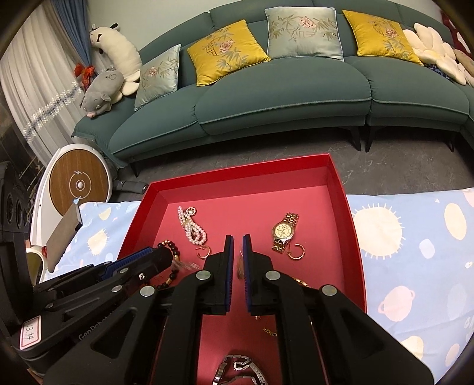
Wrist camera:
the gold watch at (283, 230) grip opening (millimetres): 22
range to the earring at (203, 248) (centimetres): 20.5
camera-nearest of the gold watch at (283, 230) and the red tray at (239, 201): gold watch
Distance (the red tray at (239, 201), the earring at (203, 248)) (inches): 3.0
